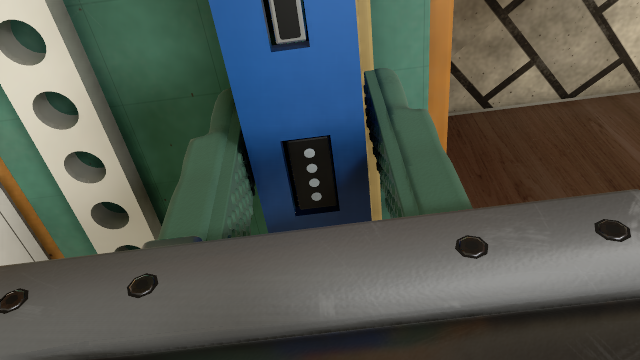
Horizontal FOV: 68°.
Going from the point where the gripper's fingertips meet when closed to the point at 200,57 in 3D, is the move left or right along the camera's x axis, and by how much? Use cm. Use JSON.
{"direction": "left", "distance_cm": 5.3}

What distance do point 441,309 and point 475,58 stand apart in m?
1.14

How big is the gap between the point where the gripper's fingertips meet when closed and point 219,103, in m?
0.03

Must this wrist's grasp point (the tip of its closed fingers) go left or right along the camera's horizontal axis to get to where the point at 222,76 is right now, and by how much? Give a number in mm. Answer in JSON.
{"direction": "left", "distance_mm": 44}

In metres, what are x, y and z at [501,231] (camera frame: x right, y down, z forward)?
(0.028, 0.008, 0.073)

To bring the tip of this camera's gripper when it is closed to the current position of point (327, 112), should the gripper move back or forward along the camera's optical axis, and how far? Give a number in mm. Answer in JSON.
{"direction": "back", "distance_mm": 44}

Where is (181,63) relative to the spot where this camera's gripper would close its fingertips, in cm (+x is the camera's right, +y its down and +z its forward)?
(-6.2, -3.0, 6.5)

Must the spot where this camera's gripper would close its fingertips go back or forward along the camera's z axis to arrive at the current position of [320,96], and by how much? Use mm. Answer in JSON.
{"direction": "back", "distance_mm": 46}

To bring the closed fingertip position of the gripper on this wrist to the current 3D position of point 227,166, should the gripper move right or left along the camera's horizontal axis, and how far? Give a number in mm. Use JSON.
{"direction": "left", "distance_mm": 20}

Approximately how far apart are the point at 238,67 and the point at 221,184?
28mm

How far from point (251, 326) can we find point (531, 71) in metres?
1.22

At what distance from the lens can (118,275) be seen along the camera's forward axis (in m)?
0.08

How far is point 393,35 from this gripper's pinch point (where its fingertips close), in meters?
0.08

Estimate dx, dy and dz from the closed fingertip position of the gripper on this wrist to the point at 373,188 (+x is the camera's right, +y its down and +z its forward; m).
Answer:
(0.033, 0.030, 0.103)

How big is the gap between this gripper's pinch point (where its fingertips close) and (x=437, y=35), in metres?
0.10

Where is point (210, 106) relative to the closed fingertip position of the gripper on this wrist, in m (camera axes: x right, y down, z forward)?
(-0.052, -0.012, 0.079)

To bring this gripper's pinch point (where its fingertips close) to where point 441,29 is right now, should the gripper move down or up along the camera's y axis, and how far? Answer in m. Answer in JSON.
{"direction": "up", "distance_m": 0.045}

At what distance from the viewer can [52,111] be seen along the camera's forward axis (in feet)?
0.77

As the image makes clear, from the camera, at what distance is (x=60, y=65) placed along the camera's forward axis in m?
0.21

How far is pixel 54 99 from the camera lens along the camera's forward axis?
0.23m
